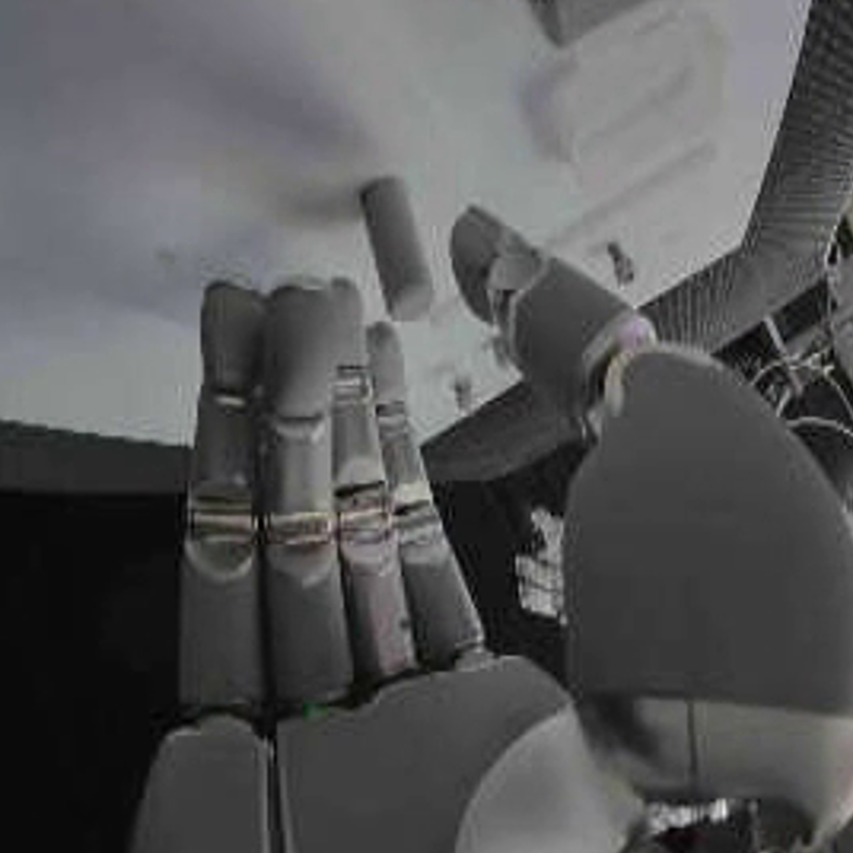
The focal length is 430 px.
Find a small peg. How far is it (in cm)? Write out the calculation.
Position in the image: (396, 240)
Opposite edges: (379, 179), (416, 320)
Size in pixels = sqrt((416 - 379)^2 + (320 - 179)^2) = 146 px
Actual size ≈ 4.2 cm
Distance from the camera = focal length * actual size / size in pixels = 430 * 4.2 / 146 = 12.4 cm
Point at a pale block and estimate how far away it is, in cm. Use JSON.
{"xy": [634, 84], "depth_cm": 14.8}
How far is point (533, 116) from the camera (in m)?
0.15
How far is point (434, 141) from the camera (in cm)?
13.7
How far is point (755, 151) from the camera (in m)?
0.23
